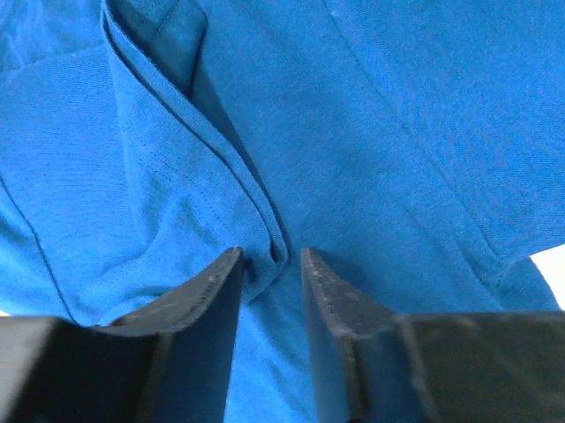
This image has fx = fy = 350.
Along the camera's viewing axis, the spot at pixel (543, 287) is 4.6 in out.
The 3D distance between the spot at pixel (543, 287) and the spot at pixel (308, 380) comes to 4.0 in.
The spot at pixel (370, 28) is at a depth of 4.9 in.
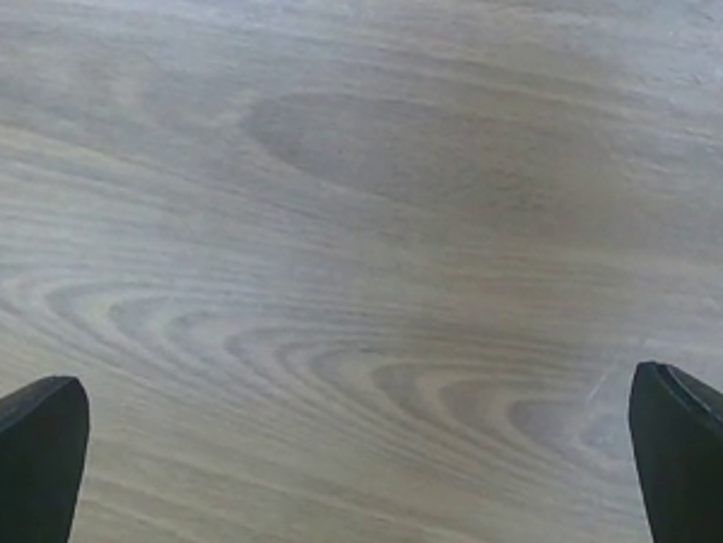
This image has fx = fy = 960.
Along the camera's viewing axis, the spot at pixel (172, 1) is 11.0 in out.
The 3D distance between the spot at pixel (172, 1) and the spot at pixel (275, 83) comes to 1.5 in.
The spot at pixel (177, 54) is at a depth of 11.1 in.
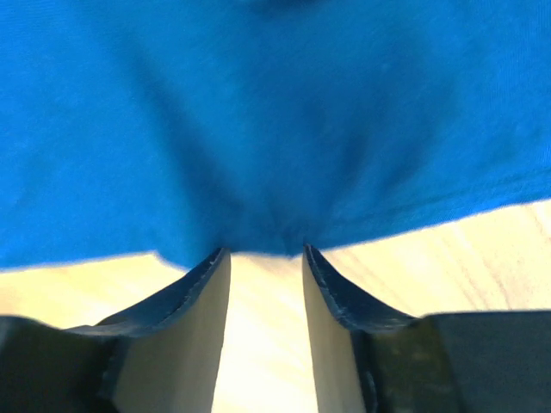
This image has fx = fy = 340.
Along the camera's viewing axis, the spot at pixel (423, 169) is 5.2 in out.
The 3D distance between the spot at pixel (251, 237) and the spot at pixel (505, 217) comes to 4.4 in.
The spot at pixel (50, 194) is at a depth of 5.7 in.
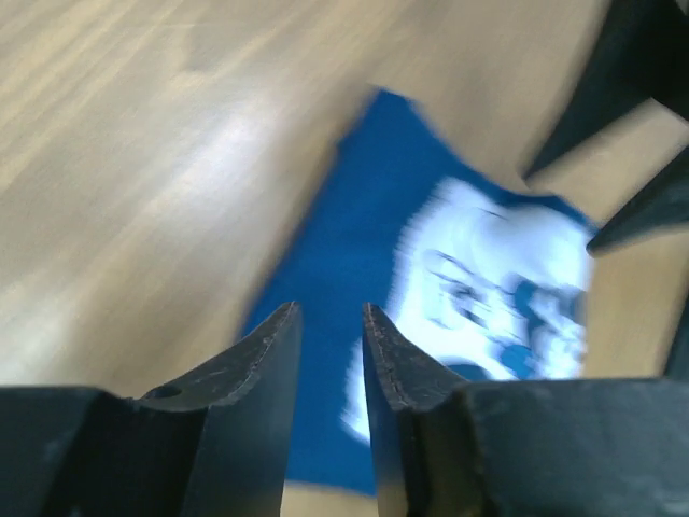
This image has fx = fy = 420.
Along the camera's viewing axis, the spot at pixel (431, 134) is 10.4 in out.
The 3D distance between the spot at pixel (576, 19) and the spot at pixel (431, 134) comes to 9.2 in.
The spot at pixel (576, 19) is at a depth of 14.7 in.
